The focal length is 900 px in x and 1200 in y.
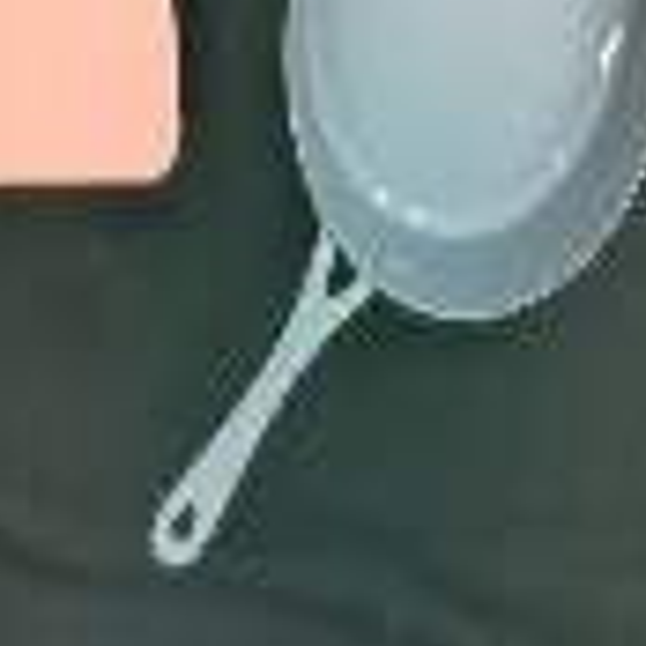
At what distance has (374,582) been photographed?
38.1 cm

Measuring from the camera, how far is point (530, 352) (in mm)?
353

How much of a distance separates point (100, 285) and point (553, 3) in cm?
17.8

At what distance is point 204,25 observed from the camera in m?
0.313

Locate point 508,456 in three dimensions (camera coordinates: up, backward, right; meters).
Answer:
(-0.041, -0.366, 0.075)

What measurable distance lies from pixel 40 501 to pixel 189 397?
7.0 cm

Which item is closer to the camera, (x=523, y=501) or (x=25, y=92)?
(x=25, y=92)

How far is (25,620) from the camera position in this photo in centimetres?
38.0

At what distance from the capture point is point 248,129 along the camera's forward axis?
0.323 meters

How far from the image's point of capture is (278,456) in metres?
0.362

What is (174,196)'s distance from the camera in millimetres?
330

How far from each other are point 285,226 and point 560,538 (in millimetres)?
154

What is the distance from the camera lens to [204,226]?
1.093 feet

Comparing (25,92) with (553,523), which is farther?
(553,523)

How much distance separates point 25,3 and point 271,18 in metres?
0.083

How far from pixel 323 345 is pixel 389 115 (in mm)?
71

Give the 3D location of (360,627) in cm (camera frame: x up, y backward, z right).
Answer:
(-9.8, -38.7, 1.6)

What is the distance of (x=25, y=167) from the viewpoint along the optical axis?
0.903 ft

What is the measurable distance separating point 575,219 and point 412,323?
6.8 cm

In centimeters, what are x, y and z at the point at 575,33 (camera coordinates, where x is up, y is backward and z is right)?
(7.5, -31.6, 8.7)
